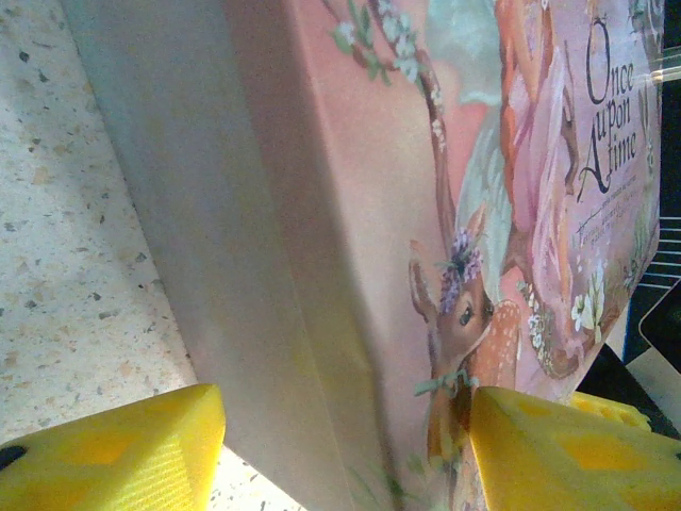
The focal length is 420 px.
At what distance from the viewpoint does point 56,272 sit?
106 mm

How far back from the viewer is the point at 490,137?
0.09 meters

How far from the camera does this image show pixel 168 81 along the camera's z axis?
0.260 feet

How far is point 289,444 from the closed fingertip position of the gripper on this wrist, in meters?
0.02

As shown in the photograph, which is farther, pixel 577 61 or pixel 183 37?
pixel 577 61

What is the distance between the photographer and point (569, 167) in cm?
12.5

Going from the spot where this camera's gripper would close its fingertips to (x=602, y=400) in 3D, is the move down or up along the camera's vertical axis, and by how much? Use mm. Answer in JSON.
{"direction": "down", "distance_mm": 31}

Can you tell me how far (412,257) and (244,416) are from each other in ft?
0.25

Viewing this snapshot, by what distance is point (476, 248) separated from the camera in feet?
0.28

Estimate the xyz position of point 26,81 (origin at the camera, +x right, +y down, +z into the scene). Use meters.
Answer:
(-0.076, -0.042, 0.099)

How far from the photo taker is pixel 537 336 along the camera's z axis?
11.7 cm

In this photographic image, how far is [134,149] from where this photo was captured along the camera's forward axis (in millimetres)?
103

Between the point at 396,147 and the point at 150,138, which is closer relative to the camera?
the point at 396,147

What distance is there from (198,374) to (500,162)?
4.30 inches

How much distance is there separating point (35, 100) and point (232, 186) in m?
0.07

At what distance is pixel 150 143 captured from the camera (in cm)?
9.5

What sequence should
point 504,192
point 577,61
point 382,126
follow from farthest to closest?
point 577,61
point 504,192
point 382,126

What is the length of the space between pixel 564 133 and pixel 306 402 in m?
0.10

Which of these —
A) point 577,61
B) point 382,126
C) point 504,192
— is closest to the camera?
point 382,126

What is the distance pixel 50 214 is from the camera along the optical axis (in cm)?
10.4

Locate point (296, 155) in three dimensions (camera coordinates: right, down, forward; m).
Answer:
(-0.006, -0.015, 0.061)

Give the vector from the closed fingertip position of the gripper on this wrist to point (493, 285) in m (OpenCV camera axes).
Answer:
(0.033, -0.027, 0.000)

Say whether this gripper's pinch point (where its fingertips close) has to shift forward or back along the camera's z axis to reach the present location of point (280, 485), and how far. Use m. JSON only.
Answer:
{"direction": "forward", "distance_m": 0.025}

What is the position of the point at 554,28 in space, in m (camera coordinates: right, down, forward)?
(0.056, -0.059, 0.107)

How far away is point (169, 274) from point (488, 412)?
90 mm

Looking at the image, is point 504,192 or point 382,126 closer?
point 382,126
